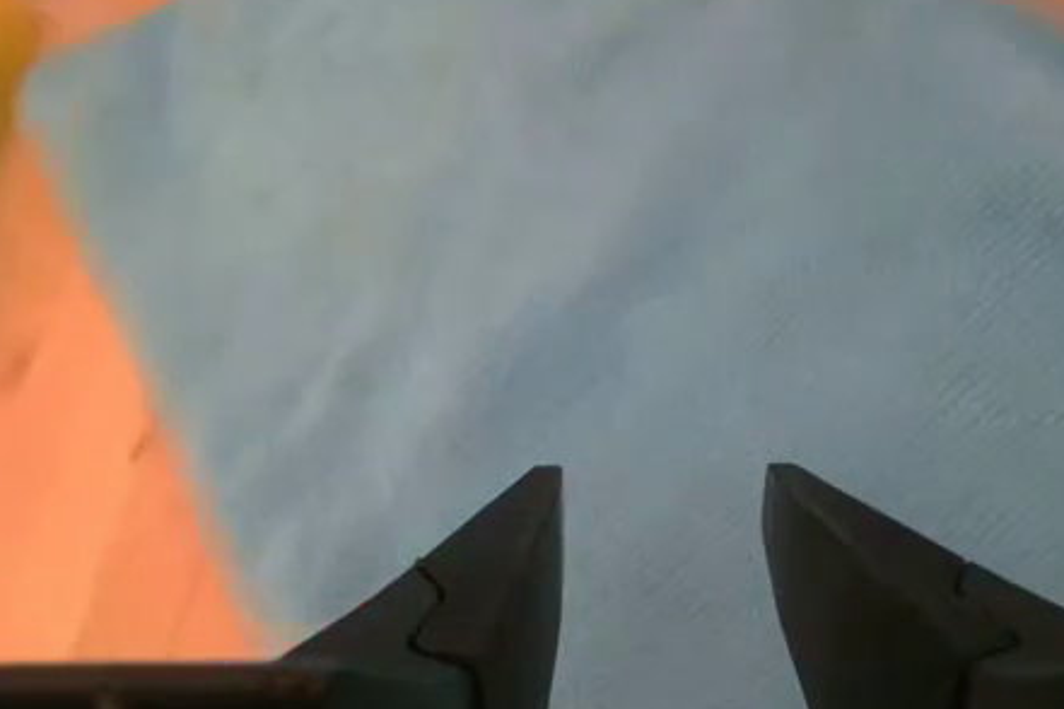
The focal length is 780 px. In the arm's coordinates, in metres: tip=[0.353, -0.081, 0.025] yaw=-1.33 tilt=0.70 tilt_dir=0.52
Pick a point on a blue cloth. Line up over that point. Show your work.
Blue cloth: pixel (669, 206)
Going straight down, the gripper lands at: (698, 532)
Error right in the image ≈ -0.002 m
Error up in the image ≈ 0.066 m
Image right, in the arm's axes = (cos(yaw), sin(yaw)) = (cos(-1.33), sin(-1.33)) = (0.238, -0.971)
Image up, in the arm's axes = (-sin(yaw), cos(yaw)) = (0.971, 0.238)
Move = error right × image right + error up × image up = -0.002 × (0.238, -0.971) + 0.066 × (0.971, 0.238) = (0.064, 0.018) m
Goal = tip + move = (0.353, -0.081) + (0.064, 0.018) = (0.417, -0.063) m
Distance to move = √(0.064² + 0.018²) = 0.066 m
Lined up before the move (within 0.02 m)? 0.066 ≥ 0.02, so no
